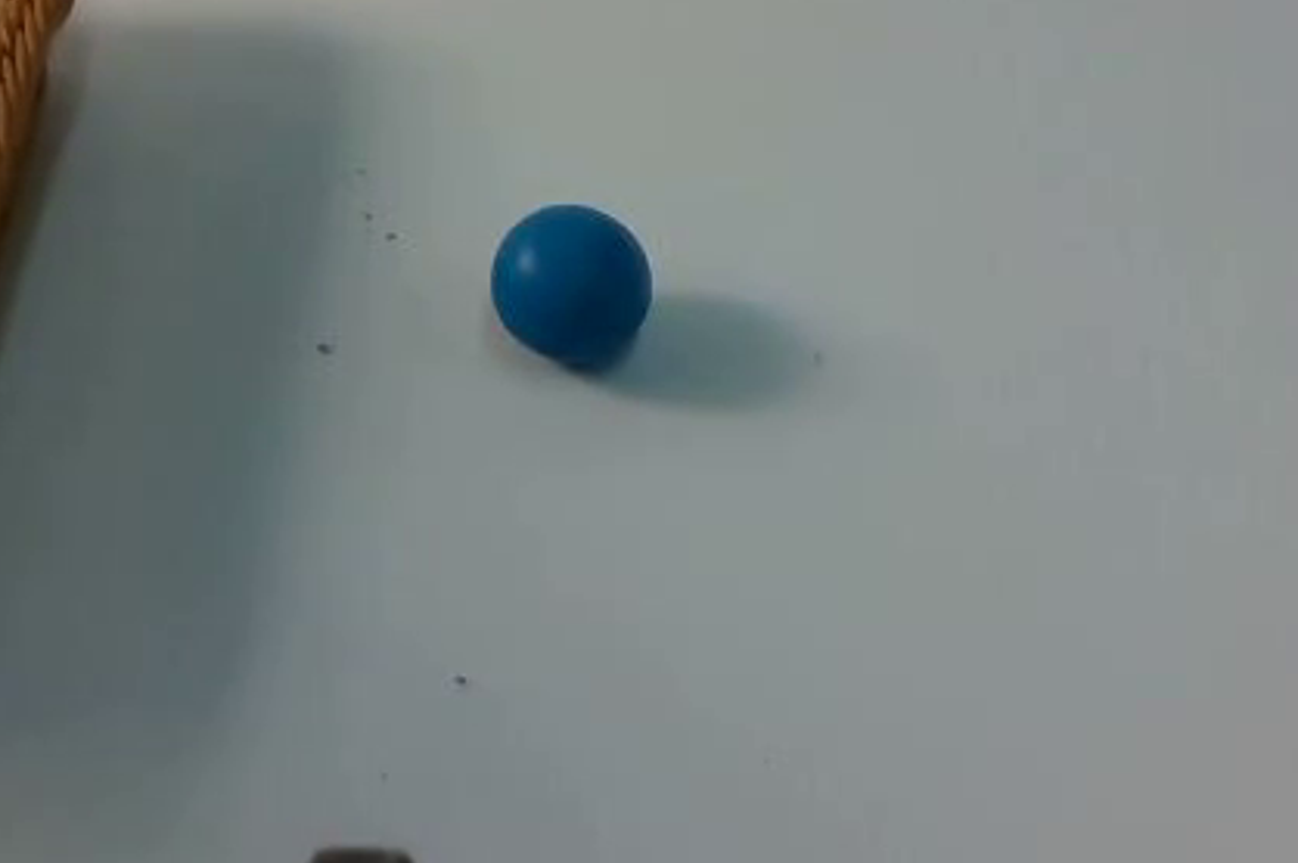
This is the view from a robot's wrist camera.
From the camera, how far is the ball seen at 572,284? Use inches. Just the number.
19
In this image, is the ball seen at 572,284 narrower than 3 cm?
no
